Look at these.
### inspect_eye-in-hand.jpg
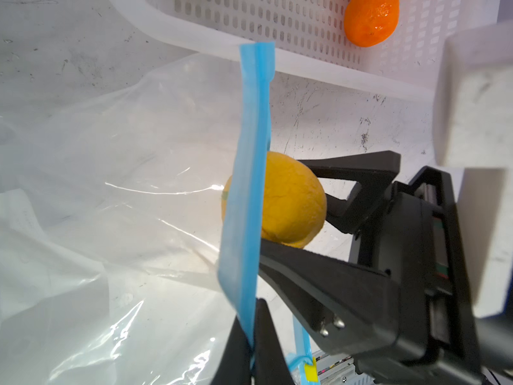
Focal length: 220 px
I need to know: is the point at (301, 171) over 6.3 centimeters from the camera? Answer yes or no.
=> Yes
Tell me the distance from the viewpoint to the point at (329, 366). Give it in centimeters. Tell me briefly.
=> About 39.4 centimeters from the camera.
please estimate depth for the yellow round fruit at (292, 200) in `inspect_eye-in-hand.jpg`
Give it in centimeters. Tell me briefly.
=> It's roughly 11.4 centimeters from the lens.
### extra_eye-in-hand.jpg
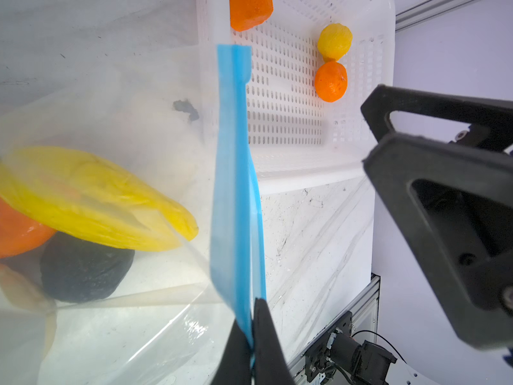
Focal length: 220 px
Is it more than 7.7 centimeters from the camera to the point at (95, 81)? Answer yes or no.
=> Yes
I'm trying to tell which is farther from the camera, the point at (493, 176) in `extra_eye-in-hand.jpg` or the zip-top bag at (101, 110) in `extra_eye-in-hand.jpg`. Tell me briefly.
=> The zip-top bag at (101, 110) in `extra_eye-in-hand.jpg` is the farther one.
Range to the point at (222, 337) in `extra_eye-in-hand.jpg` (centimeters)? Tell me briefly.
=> I'd estimate 31.6 centimeters.
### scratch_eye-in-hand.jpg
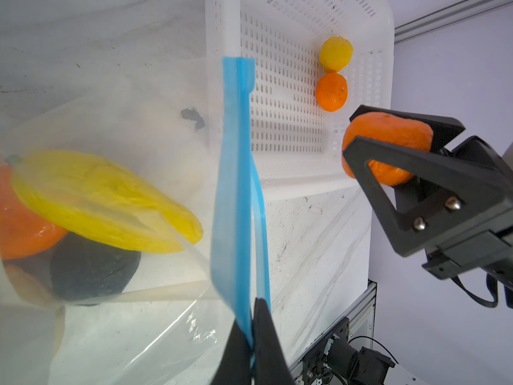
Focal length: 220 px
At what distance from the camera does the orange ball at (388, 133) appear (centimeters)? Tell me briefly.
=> Maybe 14.8 centimeters.
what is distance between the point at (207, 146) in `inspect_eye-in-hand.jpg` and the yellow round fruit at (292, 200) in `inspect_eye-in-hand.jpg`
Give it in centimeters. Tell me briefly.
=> They're about 15.5 centimeters apart.
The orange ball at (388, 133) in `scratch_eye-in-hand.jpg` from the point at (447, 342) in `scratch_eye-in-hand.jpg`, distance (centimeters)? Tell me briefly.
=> That's roughly 80.1 centimeters.
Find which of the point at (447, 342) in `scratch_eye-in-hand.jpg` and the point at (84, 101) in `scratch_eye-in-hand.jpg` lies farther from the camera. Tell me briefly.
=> The point at (447, 342) in `scratch_eye-in-hand.jpg` is further away.
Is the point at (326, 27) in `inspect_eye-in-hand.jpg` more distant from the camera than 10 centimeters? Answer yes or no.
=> Yes
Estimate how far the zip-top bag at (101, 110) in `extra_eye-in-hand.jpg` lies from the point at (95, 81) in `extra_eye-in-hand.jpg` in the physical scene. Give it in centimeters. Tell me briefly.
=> 2.2 centimeters
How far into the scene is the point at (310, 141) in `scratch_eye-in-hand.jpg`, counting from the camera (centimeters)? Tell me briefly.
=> Depth: 41.6 centimeters.
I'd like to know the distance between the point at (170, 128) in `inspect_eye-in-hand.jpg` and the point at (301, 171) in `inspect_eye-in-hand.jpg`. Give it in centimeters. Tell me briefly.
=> I'd say 16.1 centimeters.
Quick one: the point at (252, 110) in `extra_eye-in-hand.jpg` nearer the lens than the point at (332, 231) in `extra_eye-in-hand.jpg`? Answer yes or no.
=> Yes
